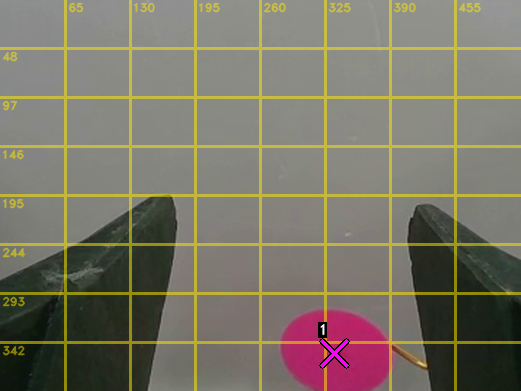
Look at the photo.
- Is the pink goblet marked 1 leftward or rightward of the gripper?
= right
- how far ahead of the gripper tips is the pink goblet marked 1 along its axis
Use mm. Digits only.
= 50
